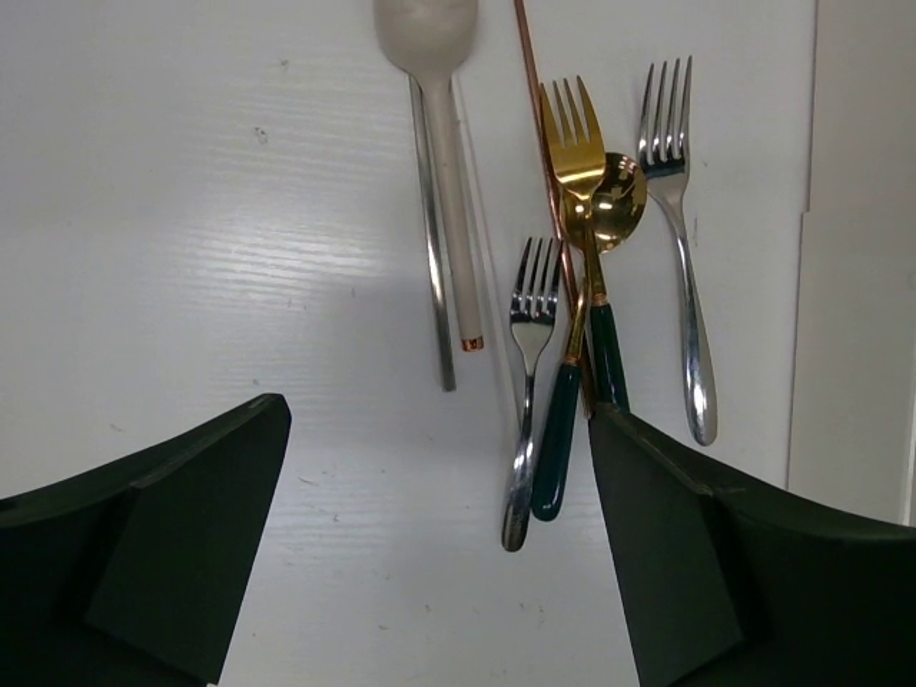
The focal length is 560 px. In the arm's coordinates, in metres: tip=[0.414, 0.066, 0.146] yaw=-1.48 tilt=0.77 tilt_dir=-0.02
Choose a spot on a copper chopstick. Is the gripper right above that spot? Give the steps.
Copper chopstick: pixel (528, 63)
Spot straight below the gripper: (418, 351)
Gap right in the picture ≈ 0.052 m
Gap up in the picture ≈ 0.136 m
Picture right, in the arm's axes = (cos(yaw), sin(yaw)) = (cos(-1.48), sin(-1.48)) = (0.091, -0.996)
Picture up, in the arm's axes = (-sin(yaw), cos(yaw)) = (0.996, 0.091)
Move = gap right * picture right + gap up * picture up = 0.052 * (0.091, -0.996) + 0.136 * (0.996, 0.091) = (0.140, -0.039) m
New position = tip + move = (0.414, 0.066) + (0.140, -0.039) = (0.554, 0.027) m
Length of the move = sqrt(0.140^2 + (-0.039)^2) = 0.145 m
Lined up (within 0.02 m)? 0.145 >= 0.02, so no
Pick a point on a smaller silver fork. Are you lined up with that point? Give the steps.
Smaller silver fork: pixel (530, 317)
Spot straight below the gripper: (418, 351)
Gap right in the picture ≈ 0.056 m
Gap up in the picture ≈ 0.017 m
Picture right, in the arm's axes = (cos(yaw), sin(yaw)) = (cos(-1.48), sin(-1.48)) = (0.091, -0.996)
Picture up, in the arm's axes = (-sin(yaw), cos(yaw)) = (0.996, 0.091)
Move = gap right * picture right + gap up * picture up = 0.056 * (0.091, -0.996) + 0.017 * (0.996, 0.091) = (0.022, -0.054) m
New position = tip + move = (0.414, 0.066) + (0.022, -0.054) = (0.436, 0.012) m
Length of the move = sqrt(0.022^2 + (-0.054)^2) = 0.058 m
Lined up (within 0.02 m)? 0.058 >= 0.02, so no
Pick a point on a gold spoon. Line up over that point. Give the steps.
Gold spoon: pixel (619, 201)
Spot straight below the gripper: (418, 351)
Gap right in the picture ≈ 0.090 m
Gap up in the picture ≈ 0.071 m
Picture right, in the arm's axes = (cos(yaw), sin(yaw)) = (cos(-1.48), sin(-1.48)) = (0.091, -0.996)
Picture up, in the arm's axes = (-sin(yaw), cos(yaw)) = (0.996, 0.091)
Move = gap right * picture right + gap up * picture up = 0.090 * (0.091, -0.996) + 0.071 * (0.996, 0.091) = (0.079, -0.083) m
New position = tip + move = (0.414, 0.066) + (0.079, -0.083) = (0.493, -0.017) m
Length of the move = sqrt(0.079^2 + (-0.083)^2) = 0.115 m
Lined up before the move (within 0.02 m)? 0.115 >= 0.02, so no
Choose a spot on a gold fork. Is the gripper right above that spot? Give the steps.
Gold fork: pixel (573, 129)
Spot straight below the gripper: (418, 351)
Gap right in the picture ≈ 0.071 m
Gap up in the picture ≈ 0.104 m
Picture right, in the arm's axes = (cos(yaw), sin(yaw)) = (cos(-1.48), sin(-1.48)) = (0.091, -0.996)
Picture up, in the arm's axes = (-sin(yaw), cos(yaw)) = (0.996, 0.091)
Move = gap right * picture right + gap up * picture up = 0.071 * (0.091, -0.996) + 0.104 * (0.996, 0.091) = (0.110, -0.061) m
New position = tip + move = (0.414, 0.066) + (0.110, -0.061) = (0.524, 0.005) m
Length of the move = sqrt(0.110^2 + (-0.061)^2) = 0.126 m
Lined up (within 0.02 m)? 0.126 >= 0.02, so no
